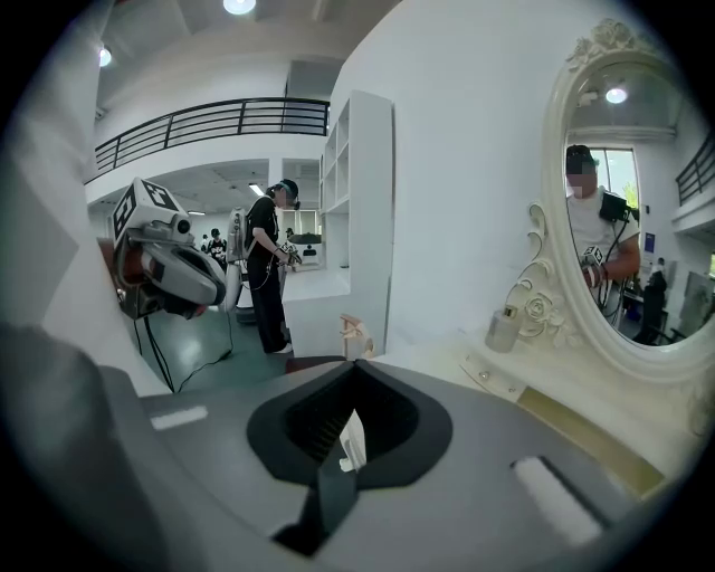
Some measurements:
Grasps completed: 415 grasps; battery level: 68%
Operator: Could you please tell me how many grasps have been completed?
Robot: 415 grasps
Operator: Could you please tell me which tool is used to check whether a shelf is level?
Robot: A spirit level
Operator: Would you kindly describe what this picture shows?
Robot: It is a wide-angle view from a gripper beside a white vanity with an ornate mirror, with a person in dark clothes standing in the background of a bright room with a balcony.
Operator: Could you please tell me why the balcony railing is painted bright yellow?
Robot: It isn't yellow; the railing is black.
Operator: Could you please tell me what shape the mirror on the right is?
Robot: The mirror is oval.
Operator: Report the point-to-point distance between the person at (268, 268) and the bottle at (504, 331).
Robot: 1424 mm
